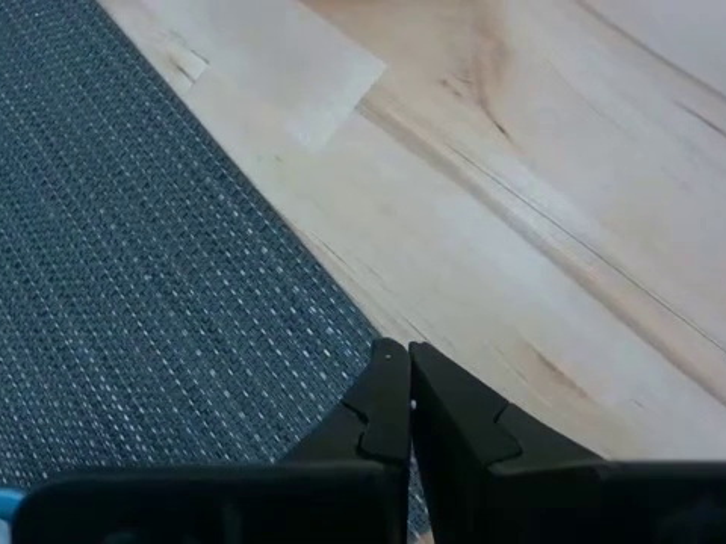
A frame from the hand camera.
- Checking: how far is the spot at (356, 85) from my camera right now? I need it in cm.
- 19.0cm
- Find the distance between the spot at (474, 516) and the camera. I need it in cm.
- 6.3cm
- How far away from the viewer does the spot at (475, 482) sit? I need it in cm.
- 6.2cm
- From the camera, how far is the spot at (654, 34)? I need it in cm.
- 15.8cm
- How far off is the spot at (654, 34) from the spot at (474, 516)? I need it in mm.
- 165mm
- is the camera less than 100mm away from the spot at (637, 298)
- nope
